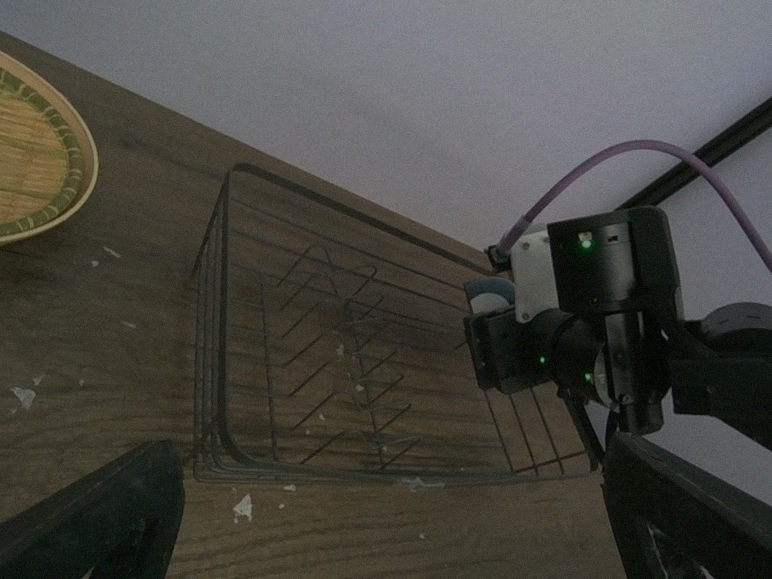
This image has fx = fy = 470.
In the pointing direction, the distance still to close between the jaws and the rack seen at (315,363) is three hundred twenty-eight millimetres.
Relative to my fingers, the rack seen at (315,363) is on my left.
